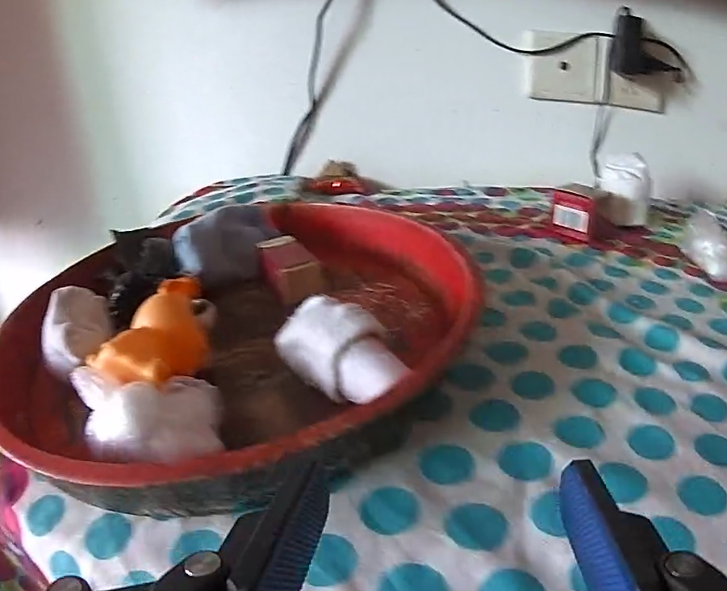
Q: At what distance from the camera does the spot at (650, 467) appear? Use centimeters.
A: 19 centimeters
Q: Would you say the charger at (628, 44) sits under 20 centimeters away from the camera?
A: nope
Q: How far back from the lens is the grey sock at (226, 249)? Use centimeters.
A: 38 centimeters
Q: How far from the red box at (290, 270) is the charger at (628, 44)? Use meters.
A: 0.44 meters
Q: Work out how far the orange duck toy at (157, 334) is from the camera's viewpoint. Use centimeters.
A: 24 centimeters
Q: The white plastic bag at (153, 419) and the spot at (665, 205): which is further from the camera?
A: the spot at (665, 205)
